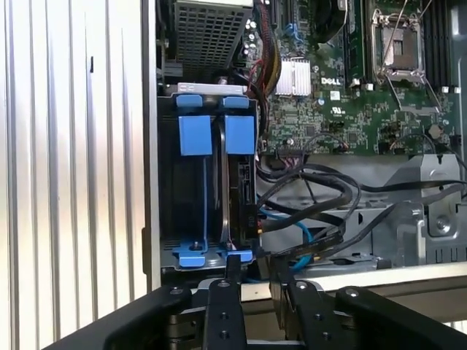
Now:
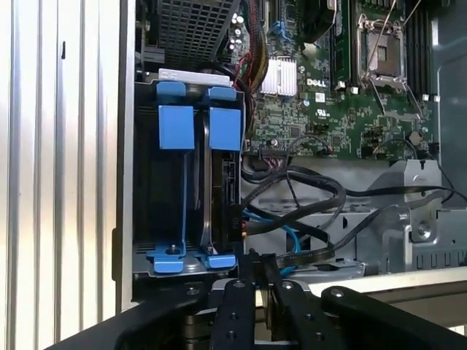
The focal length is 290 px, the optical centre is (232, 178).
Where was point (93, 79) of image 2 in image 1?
[118, 90]
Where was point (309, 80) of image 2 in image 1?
[323, 79]
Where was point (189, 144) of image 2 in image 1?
[207, 150]
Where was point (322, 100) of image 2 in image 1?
[337, 98]
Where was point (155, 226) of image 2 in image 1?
[180, 224]
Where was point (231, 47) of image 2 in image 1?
[246, 51]
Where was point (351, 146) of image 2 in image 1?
[368, 142]
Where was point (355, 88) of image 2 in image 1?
[370, 85]
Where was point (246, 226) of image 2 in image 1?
[262, 224]
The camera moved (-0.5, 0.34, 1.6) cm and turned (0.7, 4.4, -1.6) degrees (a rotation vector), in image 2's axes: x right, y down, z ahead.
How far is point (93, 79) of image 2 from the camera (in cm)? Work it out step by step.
Same point in image 1: (118, 90)
Lens distortion: small
Corrected for the turn = (118, 90) rotated by (-0.7, -4.4, 1.6) degrees = (95, 87)
Parallax in y = 87 - 79 = 8 px, too small to triangulate
Depth by eye ≈ 31.2 cm
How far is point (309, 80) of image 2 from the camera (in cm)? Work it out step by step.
Same point in image 1: (323, 79)
Lens distortion: small
Corrected for the turn = (323, 79) rotated by (-0.7, -4.4, 1.6) degrees = (301, 87)
Parallax in x = 301 - 309 = -8 px, too small to triangulate
Depth by eye ≈ 35.3 cm
